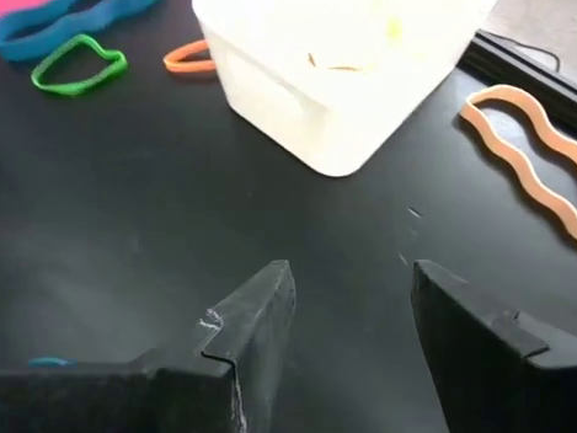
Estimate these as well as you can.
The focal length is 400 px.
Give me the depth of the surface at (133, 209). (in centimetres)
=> 27.3 cm
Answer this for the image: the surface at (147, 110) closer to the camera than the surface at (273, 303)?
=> nope
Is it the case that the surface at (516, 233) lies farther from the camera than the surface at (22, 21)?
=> nope
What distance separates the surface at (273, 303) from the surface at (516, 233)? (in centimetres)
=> 24.7 cm
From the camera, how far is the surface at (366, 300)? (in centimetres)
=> 24.6 cm
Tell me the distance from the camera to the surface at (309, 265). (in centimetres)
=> 25.6 cm
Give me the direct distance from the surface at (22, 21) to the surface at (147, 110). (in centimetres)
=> 13.7 cm
